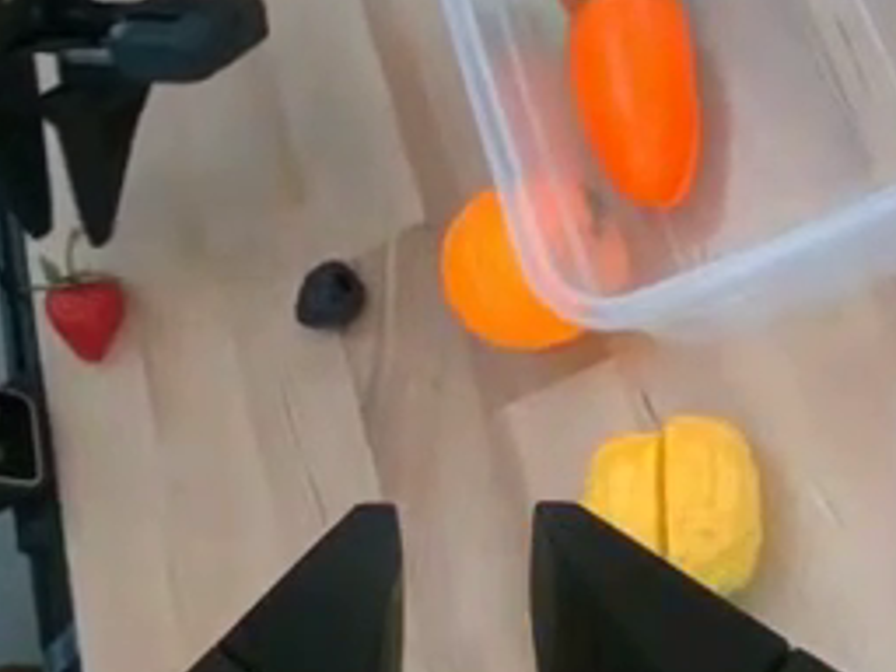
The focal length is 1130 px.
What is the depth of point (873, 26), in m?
0.344
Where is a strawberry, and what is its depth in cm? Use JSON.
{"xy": [82, 306], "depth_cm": 47.0}
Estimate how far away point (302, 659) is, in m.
0.072
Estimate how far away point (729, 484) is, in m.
0.300
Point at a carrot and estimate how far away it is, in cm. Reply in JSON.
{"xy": [635, 82], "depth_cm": 34.2}
